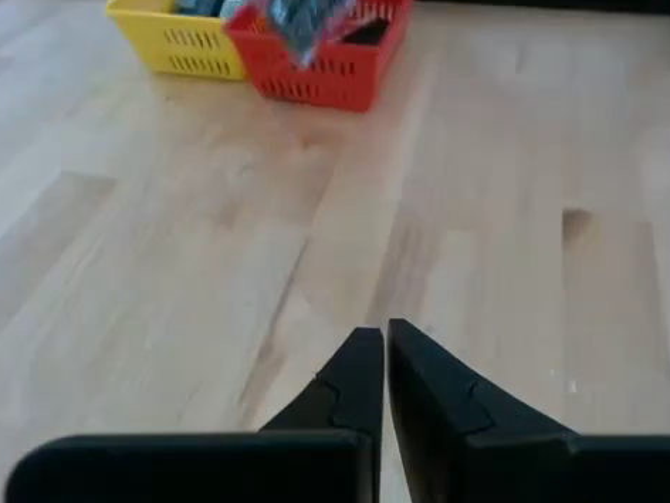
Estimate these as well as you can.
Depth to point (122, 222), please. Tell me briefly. The camera is 28.8 cm from point (122, 222).
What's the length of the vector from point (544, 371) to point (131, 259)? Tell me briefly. My estimate is 23.0 cm.
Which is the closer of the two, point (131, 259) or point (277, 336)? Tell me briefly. point (277, 336)
